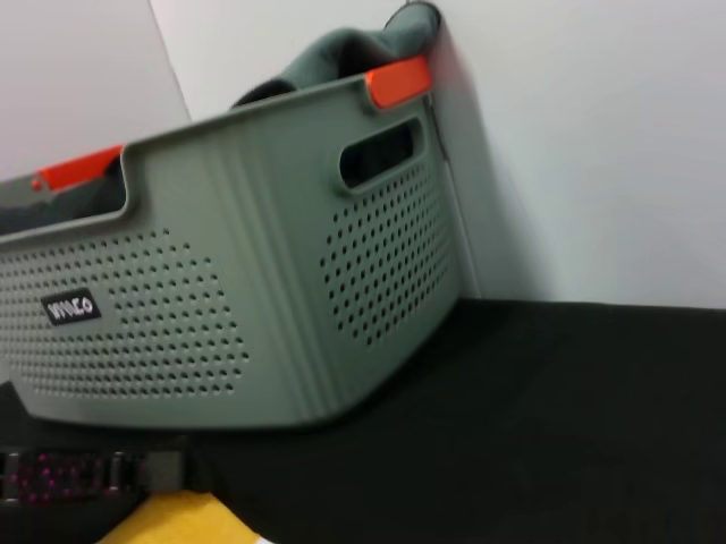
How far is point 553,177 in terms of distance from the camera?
0.452m

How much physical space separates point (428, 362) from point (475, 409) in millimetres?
78

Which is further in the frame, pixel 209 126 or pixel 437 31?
pixel 437 31

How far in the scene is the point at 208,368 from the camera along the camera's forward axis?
405 mm

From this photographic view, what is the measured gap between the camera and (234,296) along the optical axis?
37.2 cm

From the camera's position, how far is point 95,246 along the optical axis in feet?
1.324

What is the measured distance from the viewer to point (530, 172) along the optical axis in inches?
18.19

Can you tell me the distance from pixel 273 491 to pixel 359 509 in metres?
0.055

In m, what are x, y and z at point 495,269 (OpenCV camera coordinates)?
(0.093, -0.004, 0.514)

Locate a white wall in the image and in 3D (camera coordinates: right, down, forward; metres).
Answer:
(591, 149), at (0.137, -0.078, 0.429)

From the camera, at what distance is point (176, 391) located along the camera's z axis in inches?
16.77

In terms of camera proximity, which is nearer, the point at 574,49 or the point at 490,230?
the point at 574,49

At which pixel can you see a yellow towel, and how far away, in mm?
(186,524), 345 mm

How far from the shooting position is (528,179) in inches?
18.32

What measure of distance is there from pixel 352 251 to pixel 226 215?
81 millimetres

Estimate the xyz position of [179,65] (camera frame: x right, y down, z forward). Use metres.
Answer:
(-0.210, -0.230, 0.760)

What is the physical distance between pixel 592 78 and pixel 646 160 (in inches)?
2.28

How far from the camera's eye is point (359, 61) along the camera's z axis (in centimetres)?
41.3

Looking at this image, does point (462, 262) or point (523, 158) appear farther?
point (462, 262)

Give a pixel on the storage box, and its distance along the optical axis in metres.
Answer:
[227, 307], 0.379 metres
